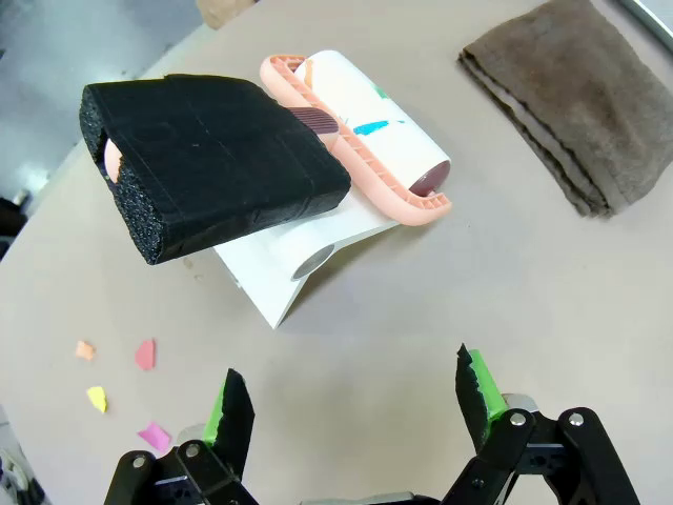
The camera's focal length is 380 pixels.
Operator: Pixel column 249, row 456 further away than pixel column 258, row 37?
Robot: no
Operator: Give an estimate of the distance between pixel column 384, row 390 and pixel column 272, row 180. [millimeters]
Robot: 160 millimeters
Operator: What distance separates pixel column 477, row 52 from the camera? [millimeters]
Robot: 234 millimeters
Operator: Can you tell me which is farther away, pixel column 272, row 180 or pixel column 238, row 306?
Robot: pixel column 238, row 306
Operator: Tell me how far into the scene pixel column 384, row 390 sits, measured from the camera. [millimeters]
Robot: 233 millimeters
Operator: What's the depth of pixel column 497, row 356 in this frame? [millimeters]
Robot: 227 millimeters
Operator: What's the as-the-crow-flies distance from pixel column 258, row 37 to pixel column 497, row 356? [millimeters]
Robot: 310 millimeters
Operator: what's the real distance pixel column 238, row 306 to pixel column 477, row 52
[millimeters]
Robot: 251 millimeters
